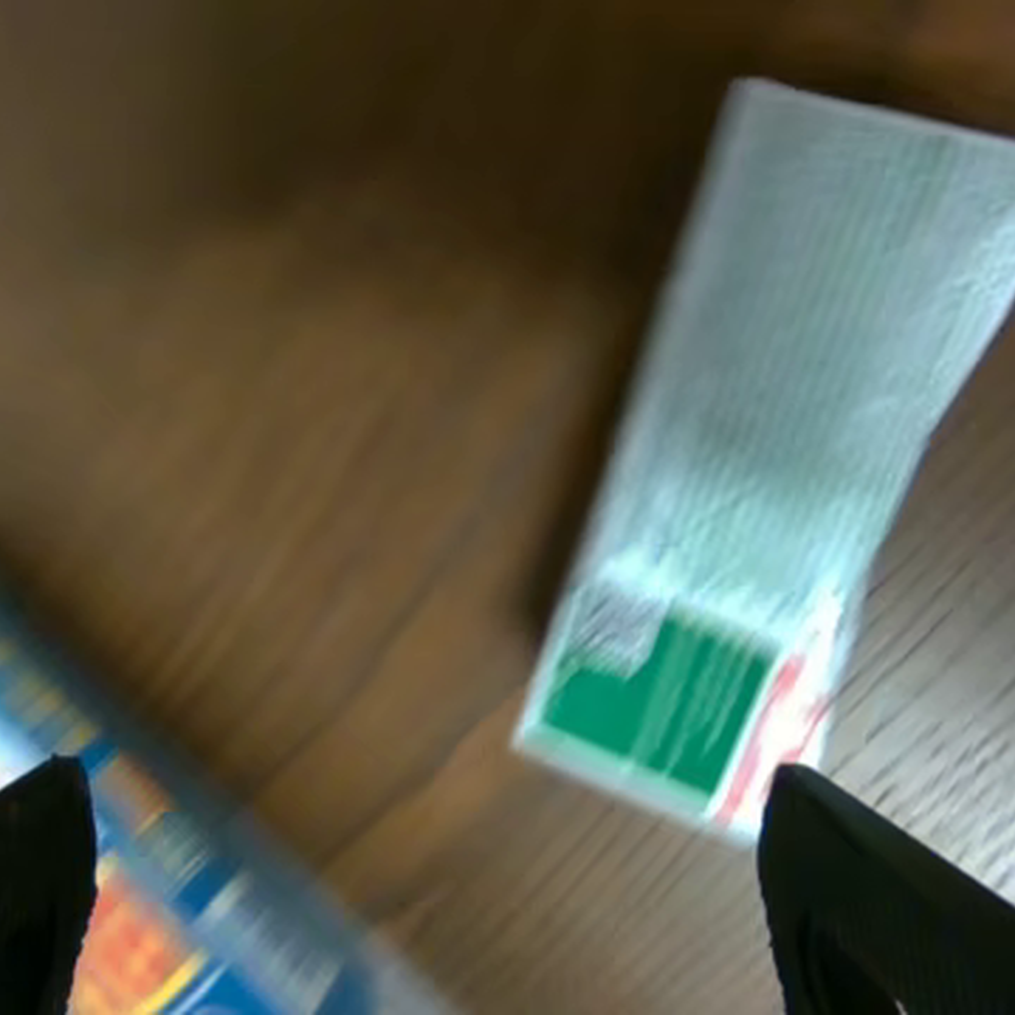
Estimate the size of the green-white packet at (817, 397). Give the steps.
Real span ≈ 11.9 cm
Endpoints: (679, 815), (911, 117)
Span in pixels = √((911 - 679)² + (815 - 117)²) = 736 px
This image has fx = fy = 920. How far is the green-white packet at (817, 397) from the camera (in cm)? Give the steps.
Depth = focal length × real span / span in pixels = 920 × 11.9 / 736 = 14.9 cm
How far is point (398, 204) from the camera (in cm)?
18.6
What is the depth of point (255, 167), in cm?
19.4
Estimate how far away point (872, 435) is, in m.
0.142
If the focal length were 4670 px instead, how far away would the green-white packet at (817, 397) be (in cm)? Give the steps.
Depth = focal length × real span / span in pixels = 4670 × 11.9 / 736 = 75.5 cm
